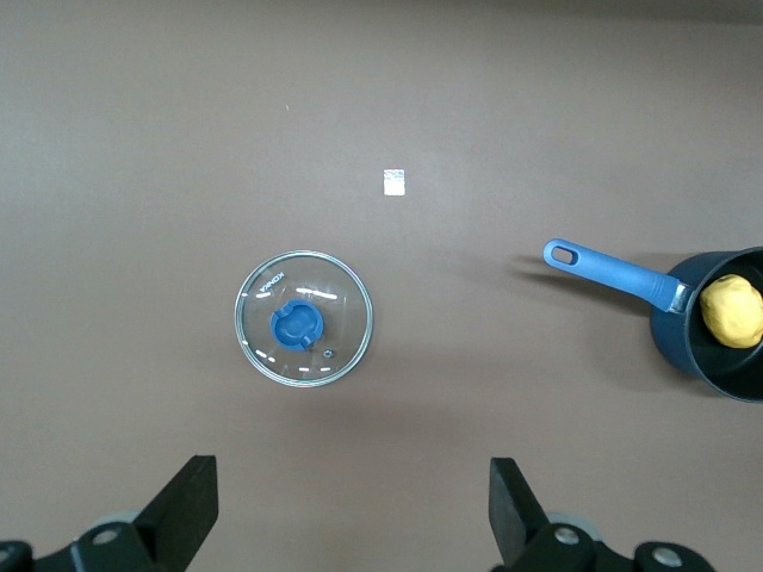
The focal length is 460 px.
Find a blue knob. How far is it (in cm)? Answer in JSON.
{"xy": [298, 322], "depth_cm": 53.7}
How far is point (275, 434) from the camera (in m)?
0.596
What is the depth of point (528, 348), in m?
0.581
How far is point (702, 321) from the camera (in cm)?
55.5
